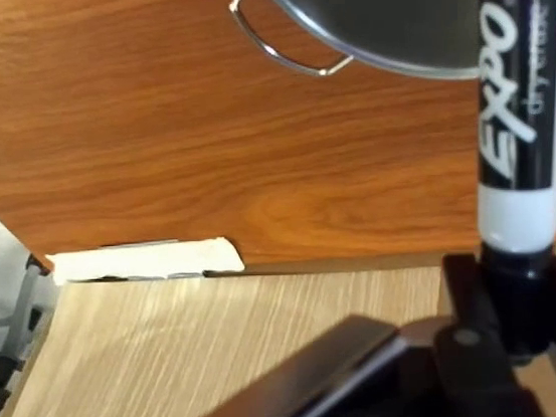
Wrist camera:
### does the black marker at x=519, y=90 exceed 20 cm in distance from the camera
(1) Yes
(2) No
(2)

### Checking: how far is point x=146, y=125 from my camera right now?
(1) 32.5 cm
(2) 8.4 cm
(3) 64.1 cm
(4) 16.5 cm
(1)

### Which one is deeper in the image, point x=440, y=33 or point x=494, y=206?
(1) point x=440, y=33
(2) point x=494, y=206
(1)

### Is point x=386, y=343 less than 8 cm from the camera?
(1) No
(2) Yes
(1)

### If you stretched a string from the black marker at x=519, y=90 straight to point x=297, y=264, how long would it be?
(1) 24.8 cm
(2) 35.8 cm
(1)

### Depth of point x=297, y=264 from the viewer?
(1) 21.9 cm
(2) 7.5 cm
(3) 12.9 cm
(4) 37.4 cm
(4)

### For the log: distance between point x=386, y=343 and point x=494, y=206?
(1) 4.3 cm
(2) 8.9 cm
(1)

